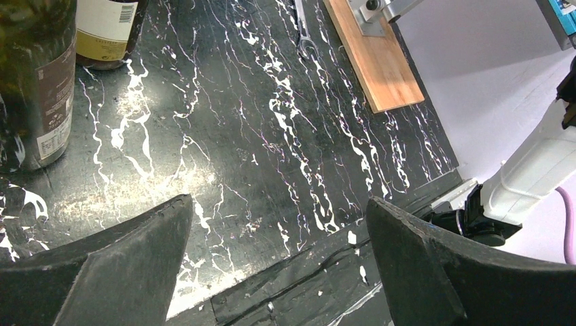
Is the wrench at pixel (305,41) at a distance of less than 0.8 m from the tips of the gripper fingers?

Yes.

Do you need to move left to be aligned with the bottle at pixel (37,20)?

Yes.

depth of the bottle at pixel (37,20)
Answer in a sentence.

The photo places the bottle at pixel (37,20) at a depth of 0.125 m.

